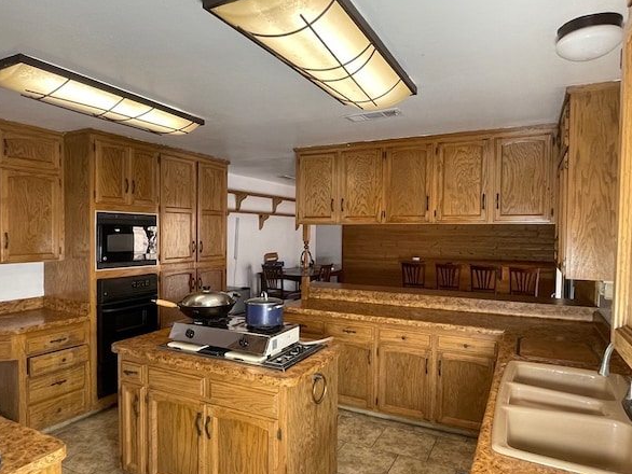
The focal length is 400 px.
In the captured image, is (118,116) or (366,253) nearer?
(118,116)

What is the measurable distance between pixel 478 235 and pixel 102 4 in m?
6.49

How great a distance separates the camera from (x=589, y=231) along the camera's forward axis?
2059 mm

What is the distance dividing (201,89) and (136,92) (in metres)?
0.39

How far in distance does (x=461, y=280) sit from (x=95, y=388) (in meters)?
5.17

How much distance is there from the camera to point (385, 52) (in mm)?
1609

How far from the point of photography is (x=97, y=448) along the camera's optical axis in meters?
2.80

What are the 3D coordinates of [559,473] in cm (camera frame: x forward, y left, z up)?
(111, -68, -67)

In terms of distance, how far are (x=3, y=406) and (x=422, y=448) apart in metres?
3.04

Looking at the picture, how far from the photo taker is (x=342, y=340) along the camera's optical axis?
330 cm

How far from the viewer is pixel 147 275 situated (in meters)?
3.59

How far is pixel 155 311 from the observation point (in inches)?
146

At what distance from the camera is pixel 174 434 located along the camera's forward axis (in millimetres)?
2131

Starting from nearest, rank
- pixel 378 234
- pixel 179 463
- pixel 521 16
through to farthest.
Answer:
pixel 521 16 → pixel 179 463 → pixel 378 234

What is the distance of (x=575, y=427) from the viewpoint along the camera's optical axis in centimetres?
139

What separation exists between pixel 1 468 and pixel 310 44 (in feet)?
5.23

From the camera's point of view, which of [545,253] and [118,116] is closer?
[118,116]

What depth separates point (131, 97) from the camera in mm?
2161

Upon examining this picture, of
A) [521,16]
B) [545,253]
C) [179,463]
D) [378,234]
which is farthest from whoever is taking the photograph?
[378,234]

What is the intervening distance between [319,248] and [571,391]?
24.1 feet

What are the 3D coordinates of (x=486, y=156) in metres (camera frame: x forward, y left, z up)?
(3.07, -1.33, 0.62)

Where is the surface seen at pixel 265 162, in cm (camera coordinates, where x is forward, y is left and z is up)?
(470, 59, 88)

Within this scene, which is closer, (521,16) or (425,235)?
(521,16)
